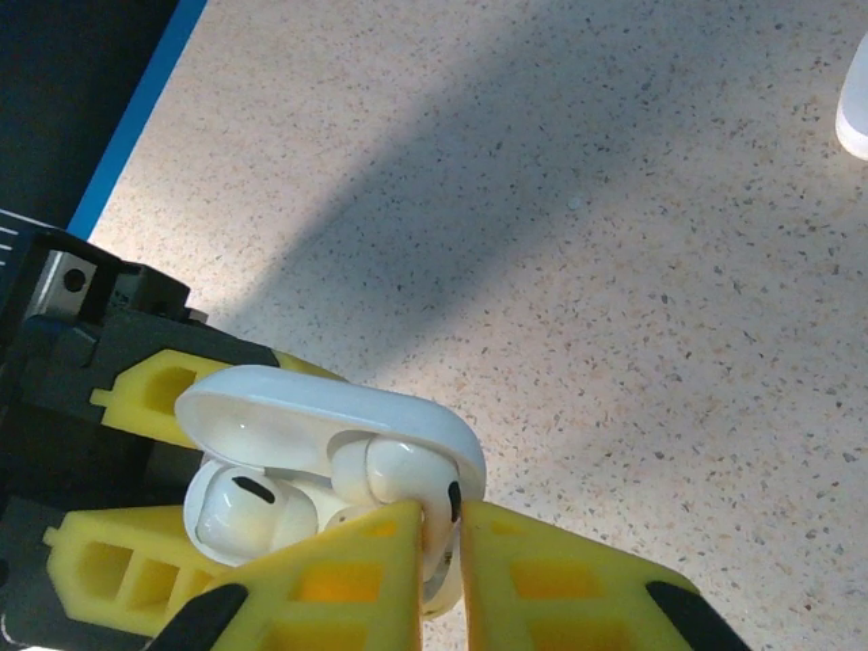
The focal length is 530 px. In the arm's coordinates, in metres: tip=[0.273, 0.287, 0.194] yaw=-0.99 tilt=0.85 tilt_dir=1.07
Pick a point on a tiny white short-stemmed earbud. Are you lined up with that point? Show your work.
Tiny white short-stemmed earbud: at (236, 513)
Spot straight below the gripper: (456, 525)
Gap right in the image ≈ -0.037 m
Gap up in the image ≈ 0.003 m
Image right, in the arm's axes = (cos(yaw), sin(yaw)) = (cos(-0.99), sin(-0.99)) = (0.549, -0.836)
Image up, in the arm's axes = (-sin(yaw), cos(yaw)) = (0.836, 0.549)
Move = gap right × image right + gap up × image up = -0.037 × (0.549, -0.836) + 0.003 × (0.836, 0.549) = (-0.018, 0.033) m
Target = tip + move = (0.273, 0.287) + (-0.018, 0.033) = (0.255, 0.320) m
Length of the move = √((-0.018)² + 0.033²) = 0.038 m
Lined up (within 0.02 m)? 0.038 ≥ 0.02, so no
